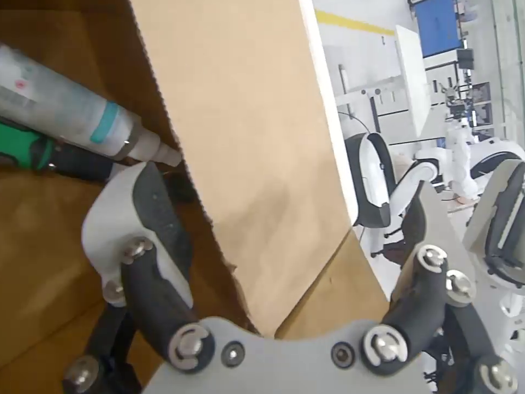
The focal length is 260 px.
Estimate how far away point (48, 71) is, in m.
0.151
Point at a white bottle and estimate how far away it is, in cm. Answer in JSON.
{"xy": [53, 100], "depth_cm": 15.0}
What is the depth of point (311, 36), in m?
0.517
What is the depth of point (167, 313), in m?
0.068
